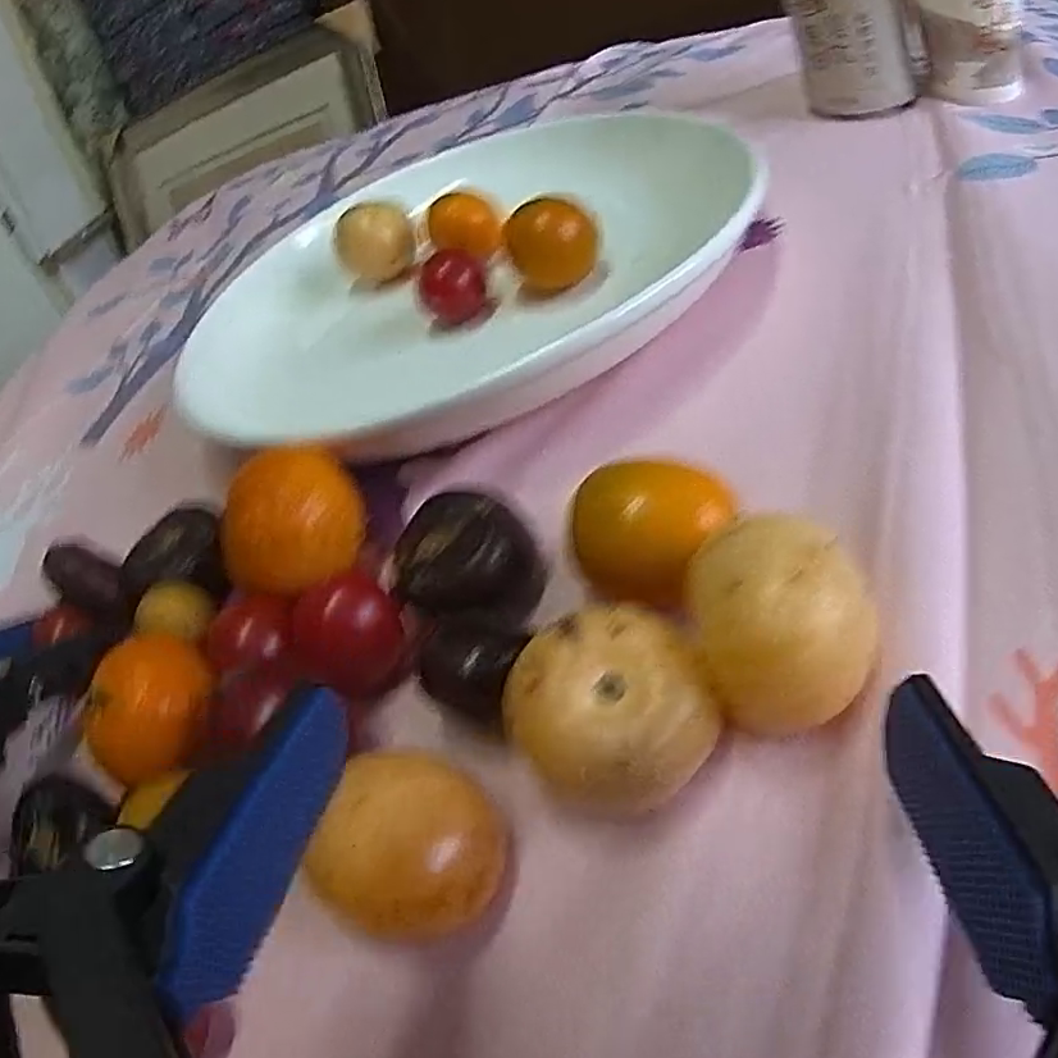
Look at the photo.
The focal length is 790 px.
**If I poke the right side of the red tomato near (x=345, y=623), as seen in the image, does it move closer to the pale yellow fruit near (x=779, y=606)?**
no

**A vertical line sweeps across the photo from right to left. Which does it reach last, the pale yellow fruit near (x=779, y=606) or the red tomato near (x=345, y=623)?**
the red tomato

